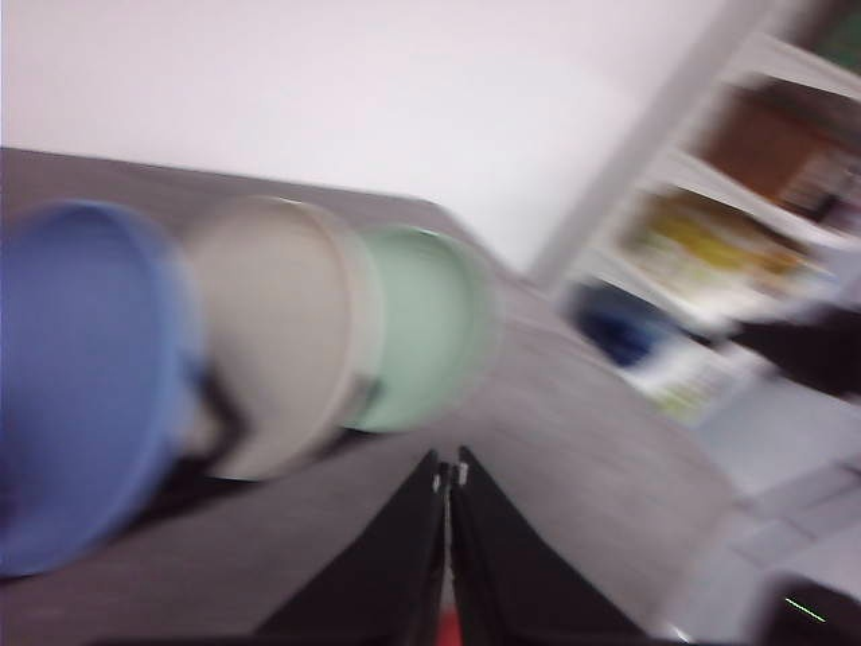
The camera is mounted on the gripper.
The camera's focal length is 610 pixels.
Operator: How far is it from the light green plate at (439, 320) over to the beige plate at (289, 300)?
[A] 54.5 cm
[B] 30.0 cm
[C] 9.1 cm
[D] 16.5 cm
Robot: D
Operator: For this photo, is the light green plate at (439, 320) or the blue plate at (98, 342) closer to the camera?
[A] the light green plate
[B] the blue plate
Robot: B
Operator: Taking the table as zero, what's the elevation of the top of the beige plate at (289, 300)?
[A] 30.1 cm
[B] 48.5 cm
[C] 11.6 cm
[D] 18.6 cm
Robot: D
